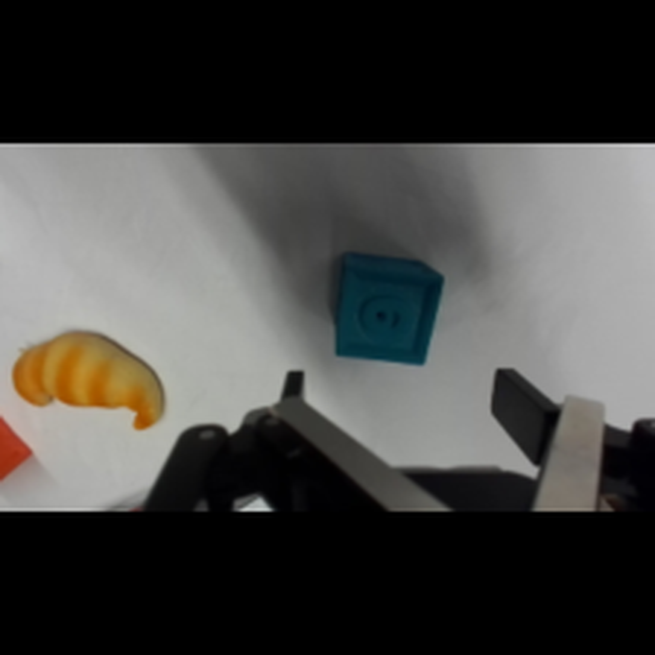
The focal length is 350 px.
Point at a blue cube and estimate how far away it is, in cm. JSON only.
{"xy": [387, 308], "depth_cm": 19.4}
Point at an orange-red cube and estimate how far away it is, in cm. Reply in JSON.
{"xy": [10, 448], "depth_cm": 28.5}
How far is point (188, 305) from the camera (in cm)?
25.3
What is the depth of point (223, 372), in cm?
27.0
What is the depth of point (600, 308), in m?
0.247
